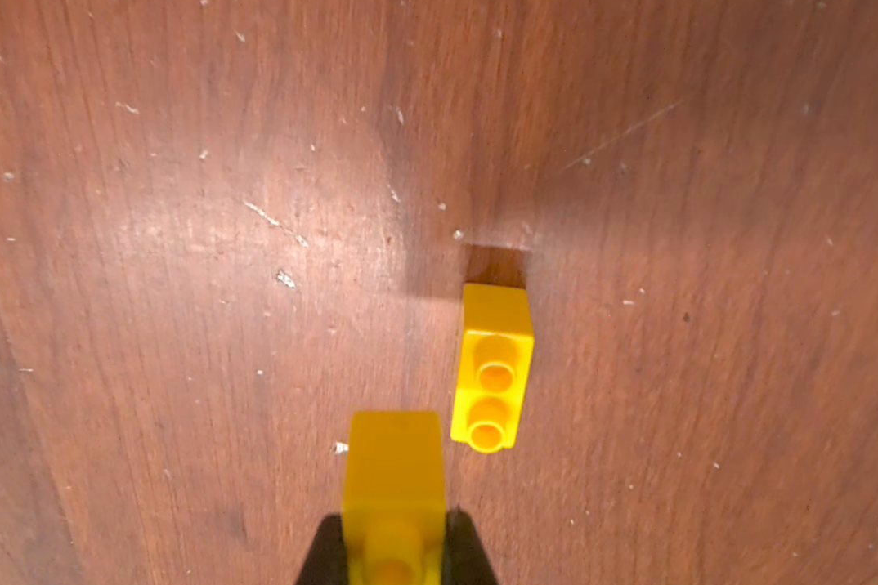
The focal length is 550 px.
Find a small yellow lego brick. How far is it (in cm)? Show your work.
Position in the image: (496, 317)
Edge pixels: (459, 366), (528, 373)
Apparent size = √((528 − 459)² + (373 − 366)²) = 69 px
Physical size ≈ 1.5 cm
Depth = focal length × physical size ÷ apparent size = 550 × 1.5 ÷ 69 = 12.0 cm
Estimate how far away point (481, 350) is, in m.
0.119
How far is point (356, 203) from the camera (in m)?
0.130
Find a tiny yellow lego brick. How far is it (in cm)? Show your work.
Position in the image: (392, 497)
Edge pixels: (344, 539), (443, 539)
Apparent size = 443 − 344 = 99 px
Physical size ≈ 1.6 cm
Depth = focal length × physical size ÷ apparent size = 550 × 1.6 ÷ 99 = 8.9 cm
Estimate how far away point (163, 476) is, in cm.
18.2
